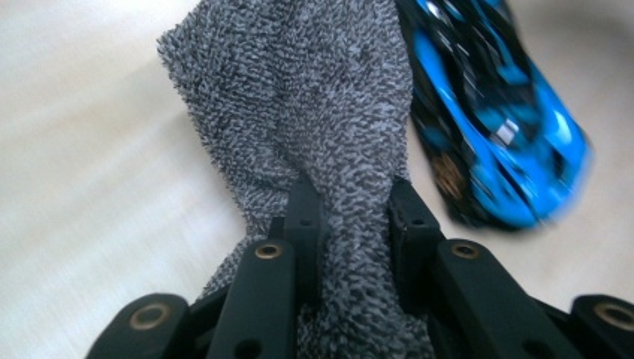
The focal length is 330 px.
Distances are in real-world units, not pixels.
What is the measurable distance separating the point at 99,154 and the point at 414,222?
126mm

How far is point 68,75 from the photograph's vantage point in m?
0.140

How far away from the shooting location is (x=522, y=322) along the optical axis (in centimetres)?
5.0

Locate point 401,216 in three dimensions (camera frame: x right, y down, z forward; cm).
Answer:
(2.0, 0.9, 7.7)

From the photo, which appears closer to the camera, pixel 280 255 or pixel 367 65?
pixel 280 255

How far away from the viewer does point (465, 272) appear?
0.205ft

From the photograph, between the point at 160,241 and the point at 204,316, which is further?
the point at 160,241

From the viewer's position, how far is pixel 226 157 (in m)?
0.100

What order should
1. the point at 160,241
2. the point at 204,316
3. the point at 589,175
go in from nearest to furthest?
the point at 204,316, the point at 160,241, the point at 589,175

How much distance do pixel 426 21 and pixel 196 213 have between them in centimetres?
13.4

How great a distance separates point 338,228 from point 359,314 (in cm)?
2.1

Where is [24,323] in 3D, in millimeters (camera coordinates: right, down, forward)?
(-98, 48, 108)

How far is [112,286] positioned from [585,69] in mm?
276

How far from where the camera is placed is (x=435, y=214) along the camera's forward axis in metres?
0.148

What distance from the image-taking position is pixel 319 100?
0.094m

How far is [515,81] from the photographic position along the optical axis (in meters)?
0.146

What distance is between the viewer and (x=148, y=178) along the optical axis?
131 mm
